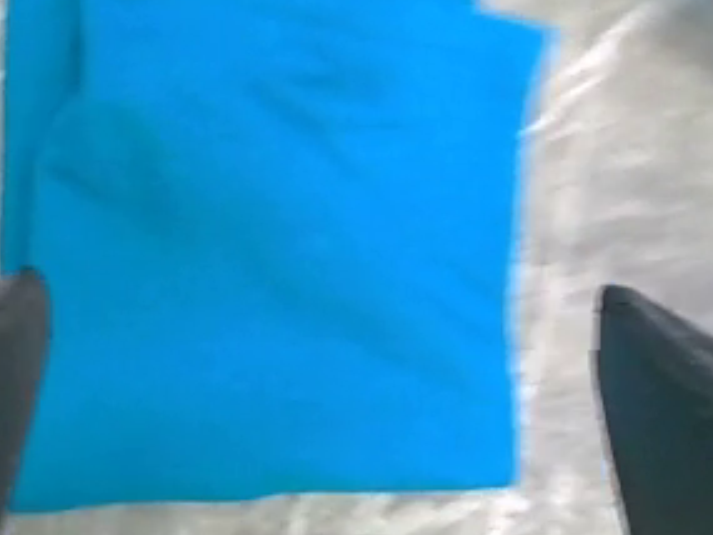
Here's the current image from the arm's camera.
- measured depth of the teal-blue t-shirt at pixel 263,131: 35.7cm
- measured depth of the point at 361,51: 38.9cm
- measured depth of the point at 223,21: 35.3cm
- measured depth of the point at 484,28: 42.1cm
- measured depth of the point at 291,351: 35.8cm
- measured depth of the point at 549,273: 48.0cm
